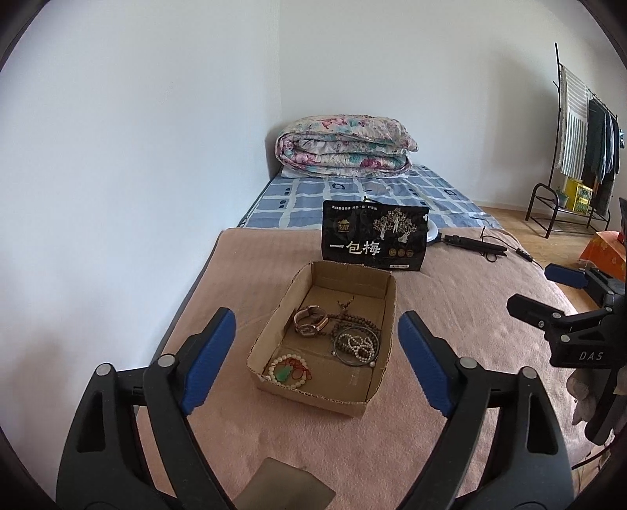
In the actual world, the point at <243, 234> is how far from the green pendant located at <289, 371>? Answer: About 43.0 cm
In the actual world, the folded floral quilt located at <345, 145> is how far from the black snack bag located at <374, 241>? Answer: About 80.8 cm
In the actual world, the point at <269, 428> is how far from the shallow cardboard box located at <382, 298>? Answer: About 31.0 cm
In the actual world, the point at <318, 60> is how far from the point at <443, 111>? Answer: About 95.6 cm
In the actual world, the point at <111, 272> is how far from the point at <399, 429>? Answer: About 45.7 cm
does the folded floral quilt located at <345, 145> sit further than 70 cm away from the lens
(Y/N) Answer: Y
